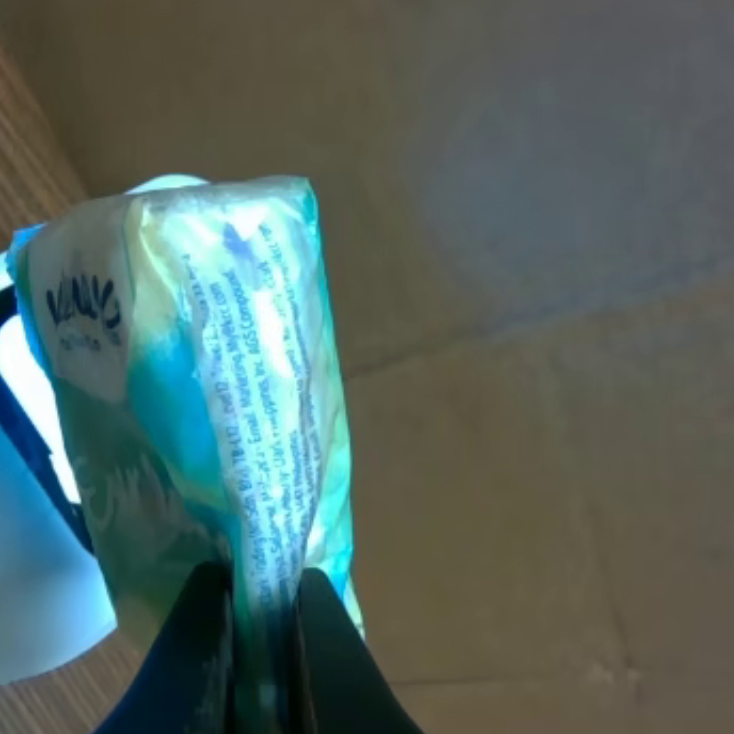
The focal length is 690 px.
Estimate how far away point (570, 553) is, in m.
0.252
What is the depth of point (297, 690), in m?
0.080
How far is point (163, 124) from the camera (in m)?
0.273
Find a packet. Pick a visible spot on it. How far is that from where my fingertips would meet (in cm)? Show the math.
Where the fingertips would meet: pixel (278, 603), depth ~ 9.5 cm
Packet: pixel (169, 280), depth ~ 8.2 cm
Ahead = object depth - fingertip depth = 8.2 - 9.5 = -1.3 cm
Right of the fingertips ~ -1.3 cm
Down from the fingertips ~ -4.3 cm
Distance = sqrt(ahead**2 + right**2 + down**2) = sqrt((-1.3)**2 + (-1.3)**2 + (-4.3)**2) = 4.7 cm
